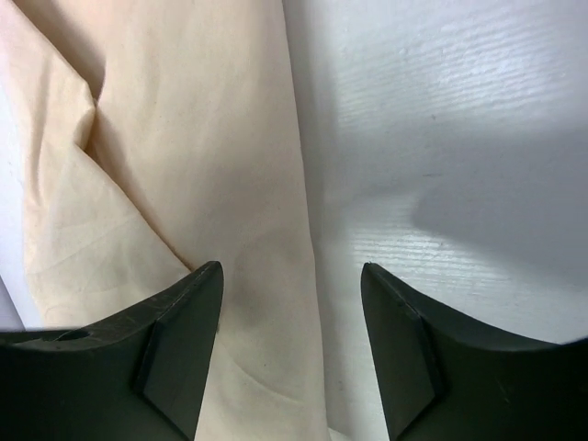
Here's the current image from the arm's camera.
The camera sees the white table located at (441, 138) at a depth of 14 centimetres.
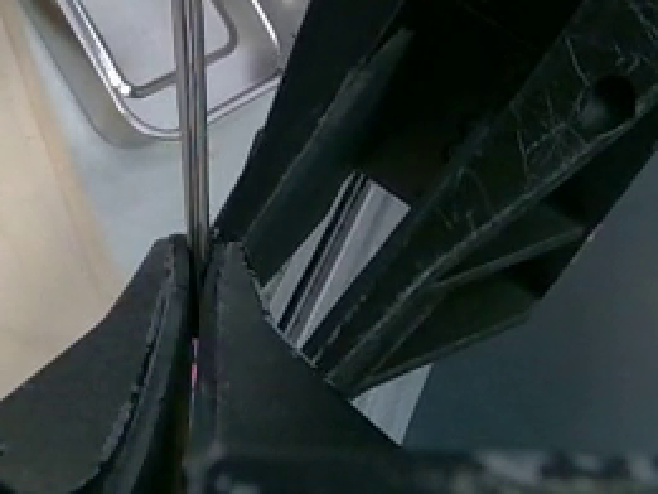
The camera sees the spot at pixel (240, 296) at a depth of 12 centimetres.
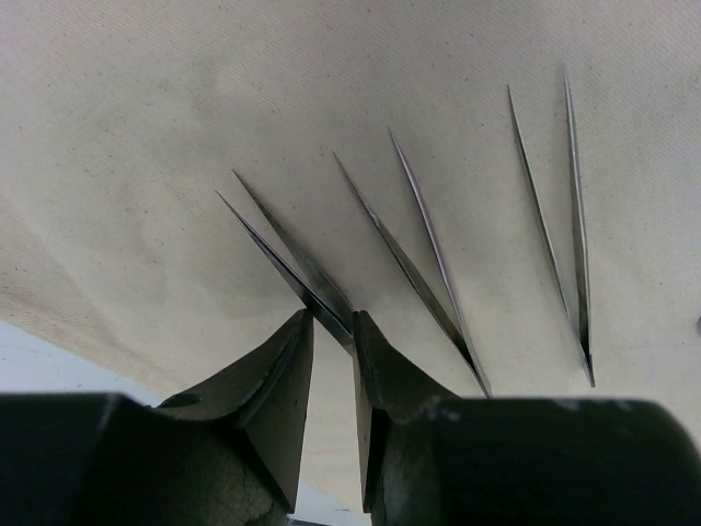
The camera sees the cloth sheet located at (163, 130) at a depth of 11 centimetres.
